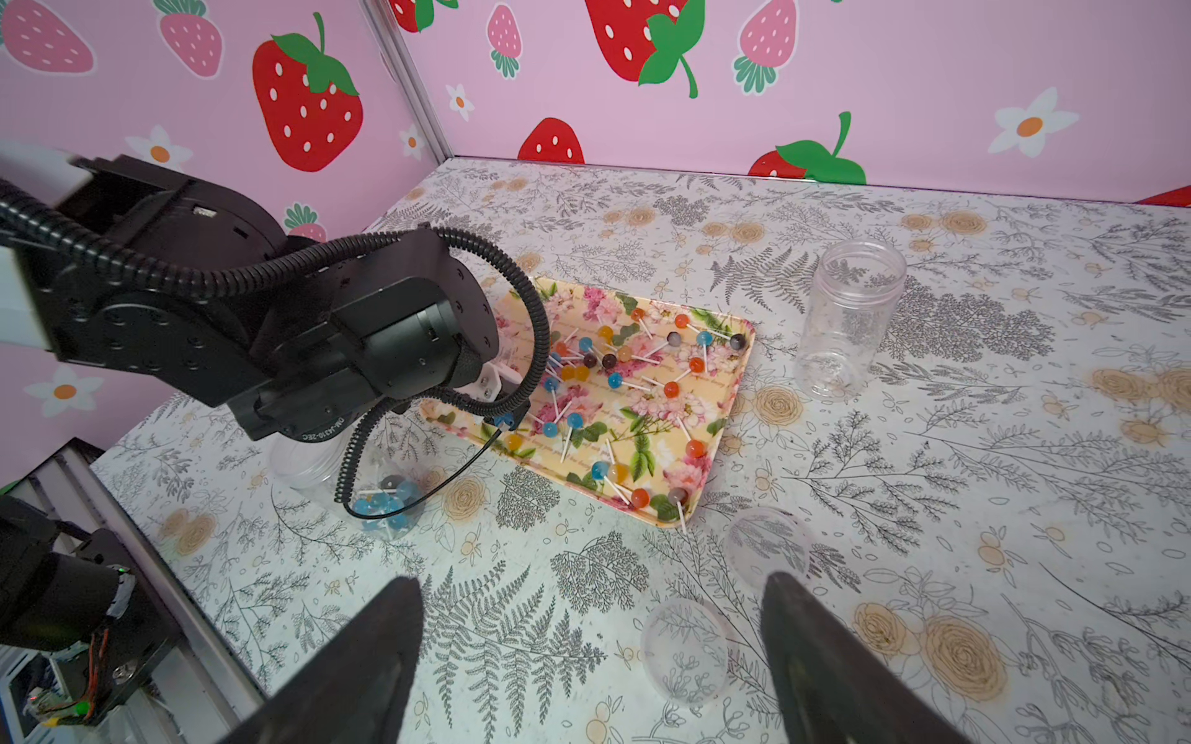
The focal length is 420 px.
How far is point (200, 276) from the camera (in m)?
0.155
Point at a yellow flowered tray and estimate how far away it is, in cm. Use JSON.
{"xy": [634, 422], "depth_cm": 38.2}
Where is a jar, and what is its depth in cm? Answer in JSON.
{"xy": [858, 285], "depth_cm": 29.6}
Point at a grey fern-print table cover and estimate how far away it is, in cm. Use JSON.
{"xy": [986, 491], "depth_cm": 29.1}
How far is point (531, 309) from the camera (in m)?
0.230
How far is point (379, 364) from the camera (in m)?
0.205
